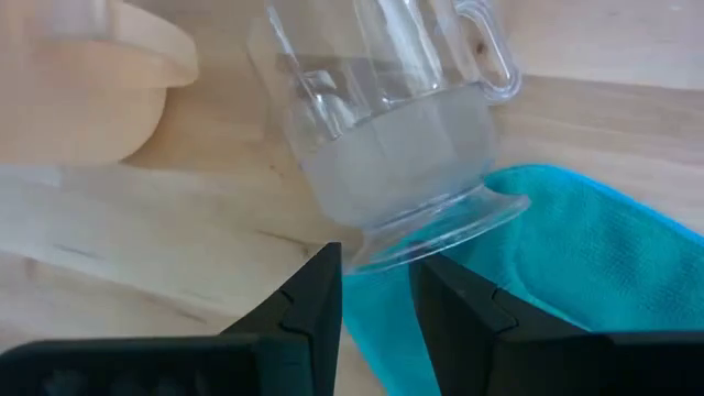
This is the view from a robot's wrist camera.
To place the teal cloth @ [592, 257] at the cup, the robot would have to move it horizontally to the left in the image.
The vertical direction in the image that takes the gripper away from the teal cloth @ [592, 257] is up.
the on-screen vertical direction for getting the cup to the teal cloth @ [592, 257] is down
